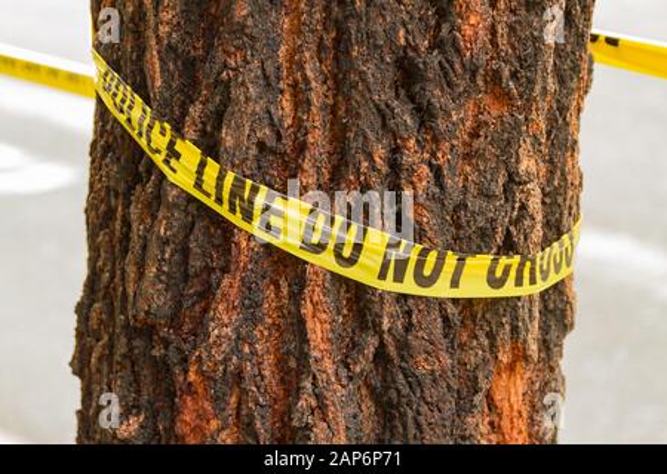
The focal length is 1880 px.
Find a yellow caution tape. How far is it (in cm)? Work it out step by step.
Position in the image: (329, 230)
Endpoints: (98, 92), (534, 292)
Size in pixels = √((534 − 98)² + (292 − 92)²) = 480 px
True size ≈ 68.0 cm
Distance from the camera = focal length × true size ÷ size in pixels = 1880 × 68.0 ÷ 480 = 266.3 cm
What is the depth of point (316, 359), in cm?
268.8
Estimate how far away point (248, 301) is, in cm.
269.1
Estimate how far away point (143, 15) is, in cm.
272.5
